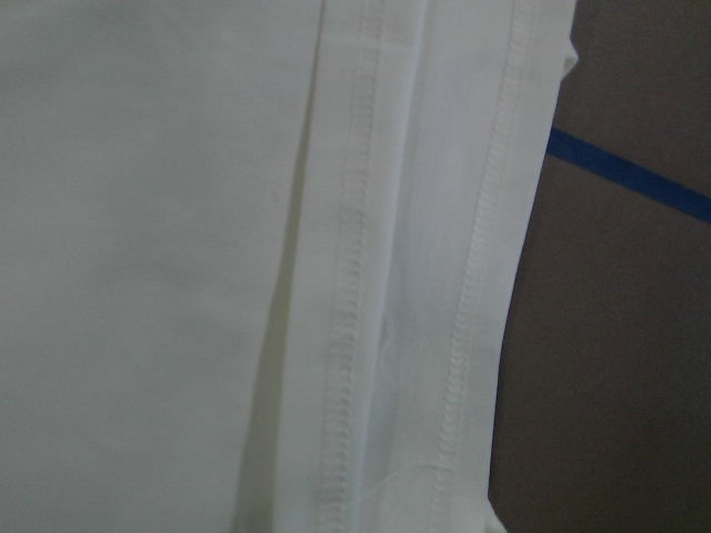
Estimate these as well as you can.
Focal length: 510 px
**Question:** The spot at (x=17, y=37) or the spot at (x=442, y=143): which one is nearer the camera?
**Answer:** The spot at (x=17, y=37), by the look of it.

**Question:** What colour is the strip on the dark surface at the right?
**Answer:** Blue.

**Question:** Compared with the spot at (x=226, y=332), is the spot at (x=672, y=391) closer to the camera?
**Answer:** No.

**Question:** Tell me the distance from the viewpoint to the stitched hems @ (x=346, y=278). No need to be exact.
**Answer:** The stitched hems @ (x=346, y=278) sits about 152 millimetres away.

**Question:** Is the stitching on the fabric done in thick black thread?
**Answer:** No, the thread is pale, like the fabric.

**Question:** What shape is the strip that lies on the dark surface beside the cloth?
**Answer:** It is a narrow, straight band.

